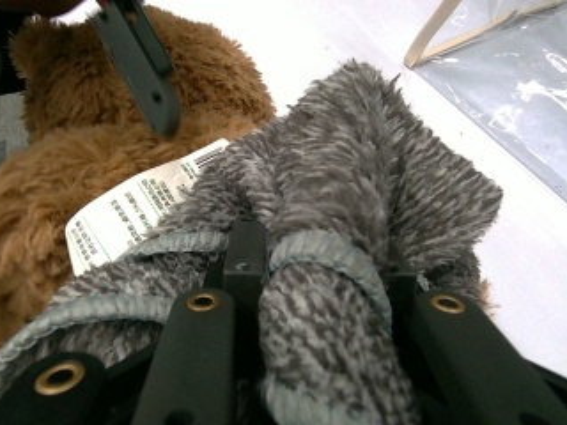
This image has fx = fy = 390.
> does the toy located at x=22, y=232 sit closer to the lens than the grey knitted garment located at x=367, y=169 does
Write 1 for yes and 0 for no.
0
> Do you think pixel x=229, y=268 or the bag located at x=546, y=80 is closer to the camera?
Pixel x=229, y=268, I think.
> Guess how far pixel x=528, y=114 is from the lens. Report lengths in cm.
28.3 centimeters.
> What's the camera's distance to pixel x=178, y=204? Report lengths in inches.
Roughly 4.3 inches from the viewpoint.
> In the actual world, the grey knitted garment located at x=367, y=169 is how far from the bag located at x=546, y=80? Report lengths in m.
Close to 0.291 meters.
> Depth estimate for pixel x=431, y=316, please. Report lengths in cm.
6.8 centimeters.
